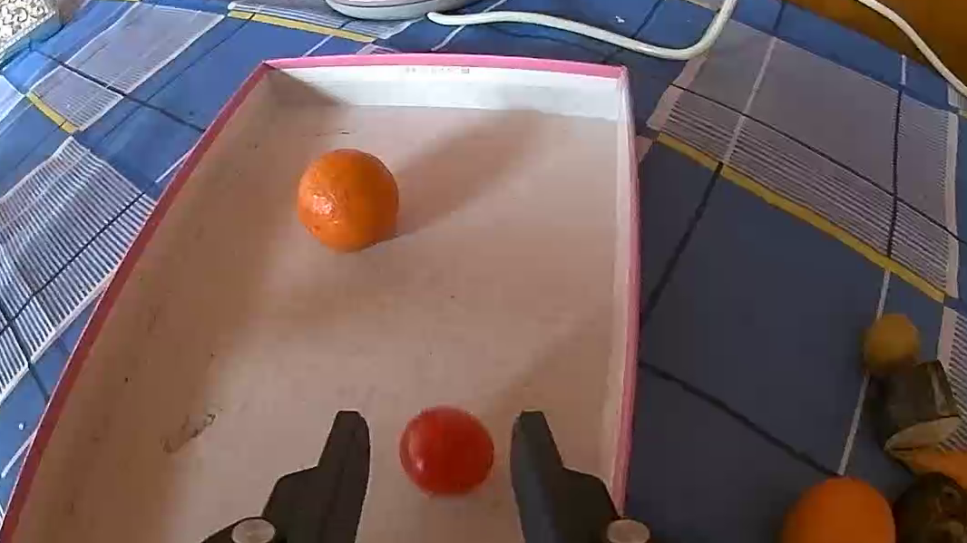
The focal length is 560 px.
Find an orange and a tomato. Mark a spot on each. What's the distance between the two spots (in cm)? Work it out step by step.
Orange: at (347, 199), depth ~ 19.3 cm
Tomato: at (447, 450), depth ~ 14.4 cm
Gap in the image plane ~ 8.1 cm
Depth gap = 19.3 - 14.4 = 4.9 cm
Total distance = sqrt(gap in the image plane**2 + depth gap**2) = sqrt(8.1**2 + 4.9**2) = 9.5 cm
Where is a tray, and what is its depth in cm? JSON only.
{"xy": [624, 227], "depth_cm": 18.2}
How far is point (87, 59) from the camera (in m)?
0.411
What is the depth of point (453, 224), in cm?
21.9
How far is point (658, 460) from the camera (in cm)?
16.0
